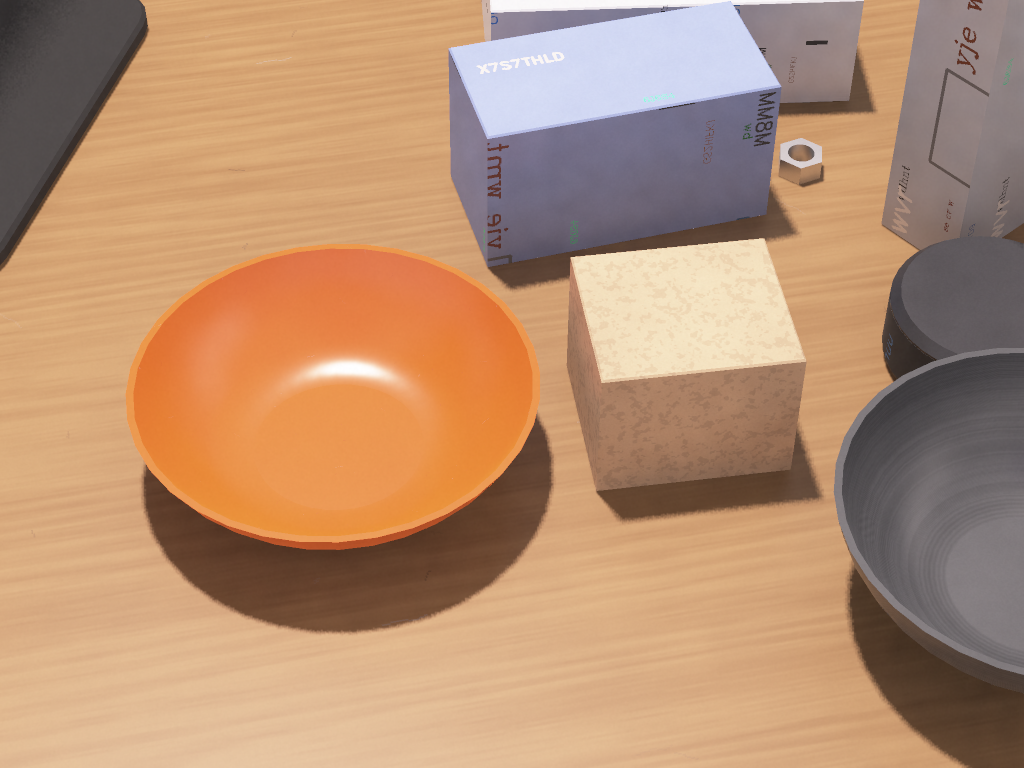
i need the depth for the nut at (x=800, y=161)
=> 1.004 m
i need the depth for the bowl at (x=333, y=395)
=> 0.907 m
i need the depth for the box at (x=611, y=131)
=> 0.930 m
i need the depth for point (x=648, y=461)
=> 0.867 m
i need the depth for point (x=678, y=277)
=> 0.870 m
i need the depth for point (x=446, y=380)
=> 0.905 m
If I'm looking through this camera, how far away is point (x=242, y=501)?
=> 0.861 m
How far into the scene is point (x=775, y=188), counting from the camera?
=> 1.006 m
